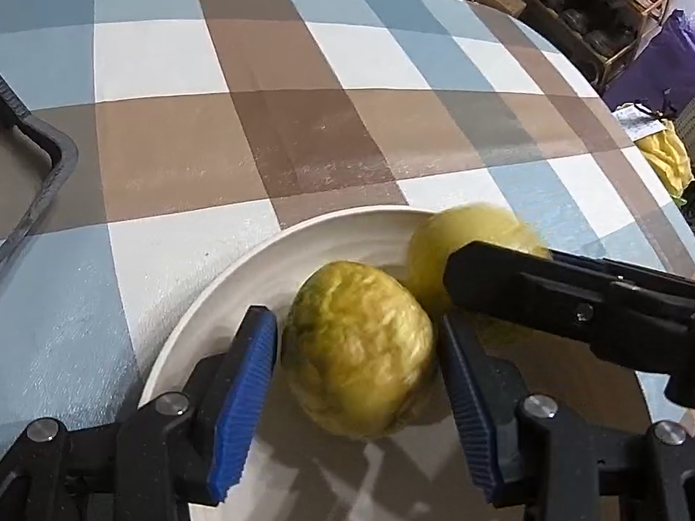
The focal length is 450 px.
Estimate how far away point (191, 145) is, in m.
0.183
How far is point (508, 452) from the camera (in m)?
0.070
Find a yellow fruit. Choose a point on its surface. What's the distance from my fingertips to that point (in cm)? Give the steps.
Where the fingertips would meet: at (359, 319), depth ~ 13.1 cm
Yellow fruit: at (356, 339), depth ~ 10.1 cm
Ahead = object depth - fingertip depth = 10.1 - 13.1 = -3.0 cm
Right of the fingertips ~ -0.1 cm
Down from the fingertips ~ -0.3 cm
Distance = sqrt(ahead**2 + right**2 + down**2) = sqrt((-3.0)**2 + (-0.1)**2 + (-0.3)**2) = 3.0 cm
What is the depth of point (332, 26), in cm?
28.0
